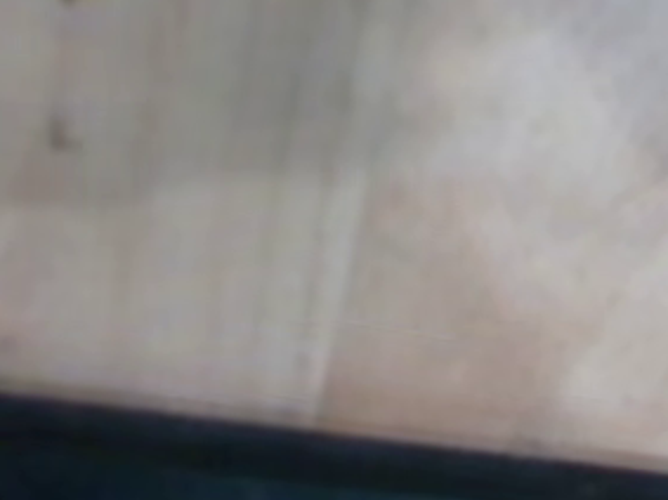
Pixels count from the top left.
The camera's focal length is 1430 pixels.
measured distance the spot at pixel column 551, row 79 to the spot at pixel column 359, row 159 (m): 0.015
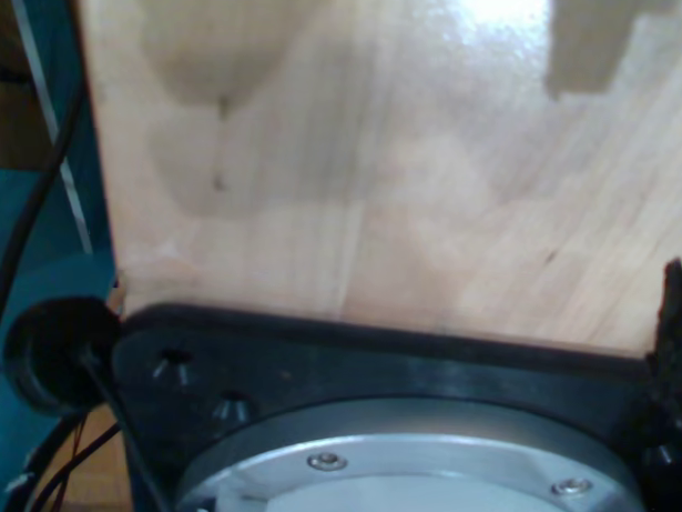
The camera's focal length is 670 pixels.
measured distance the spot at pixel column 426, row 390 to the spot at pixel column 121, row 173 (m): 0.071
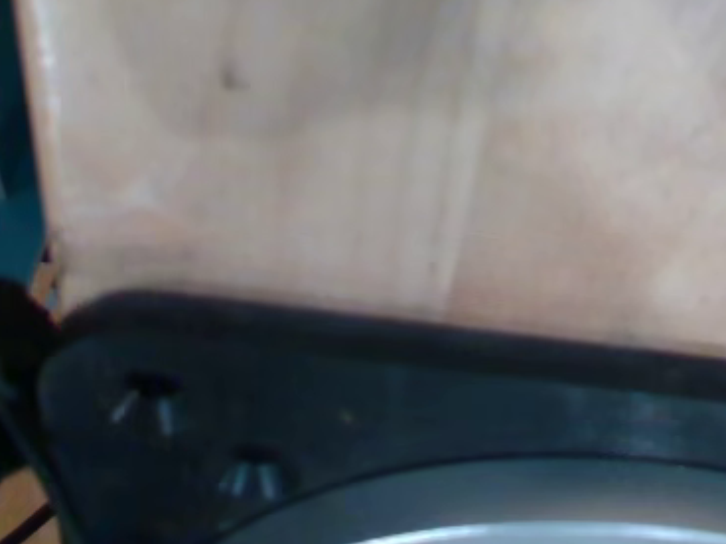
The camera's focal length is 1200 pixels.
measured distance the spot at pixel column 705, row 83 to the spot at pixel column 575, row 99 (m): 0.011
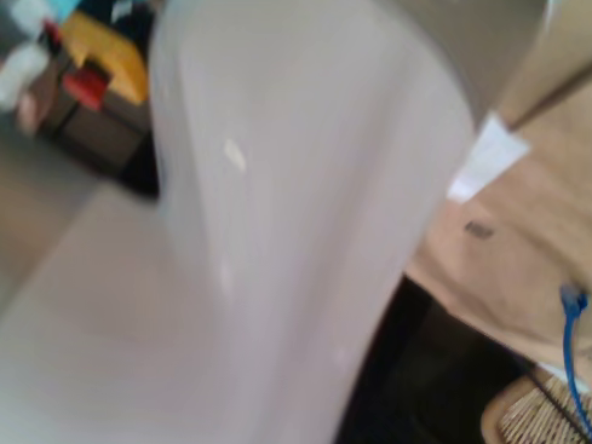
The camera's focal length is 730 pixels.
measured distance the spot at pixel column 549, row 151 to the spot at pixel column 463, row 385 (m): 2.542
